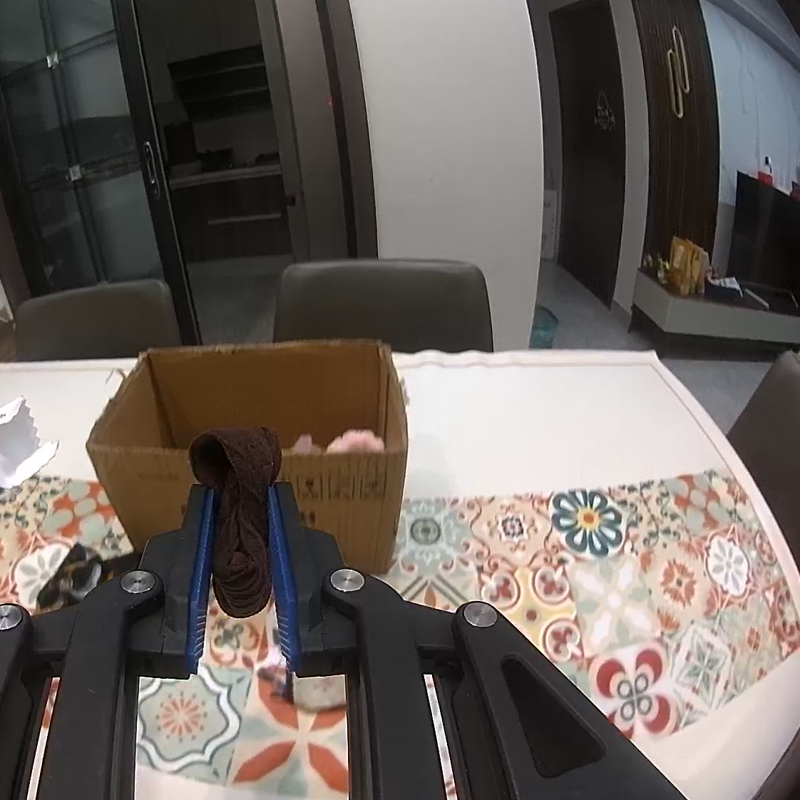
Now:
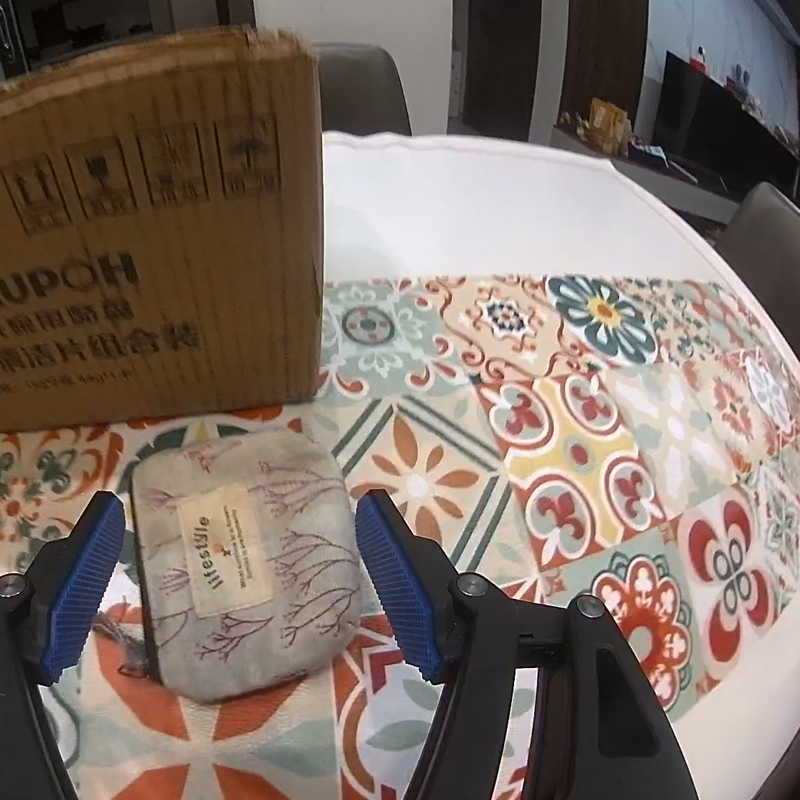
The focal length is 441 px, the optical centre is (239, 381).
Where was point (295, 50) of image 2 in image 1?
[399, 449]
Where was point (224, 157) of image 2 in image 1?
[363, 487]
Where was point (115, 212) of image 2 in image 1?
[312, 498]
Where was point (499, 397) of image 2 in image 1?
[490, 580]
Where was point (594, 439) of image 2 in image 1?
[544, 607]
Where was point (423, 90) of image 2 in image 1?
[517, 257]
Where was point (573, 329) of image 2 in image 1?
[558, 534]
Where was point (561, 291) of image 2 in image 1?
[560, 505]
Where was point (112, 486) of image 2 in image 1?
[274, 607]
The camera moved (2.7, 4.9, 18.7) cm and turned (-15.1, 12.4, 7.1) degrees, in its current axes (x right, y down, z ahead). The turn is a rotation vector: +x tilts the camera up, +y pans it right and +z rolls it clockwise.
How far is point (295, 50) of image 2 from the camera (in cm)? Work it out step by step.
Same point in image 1: (399, 449)
Lens distortion: too large to triangulate
Depth by eye ≈ 9.1 cm
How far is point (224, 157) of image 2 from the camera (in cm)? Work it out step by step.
Same point in image 1: (363, 487)
Lens distortion: too large to triangulate
Depth by eye ≈ 11.1 cm
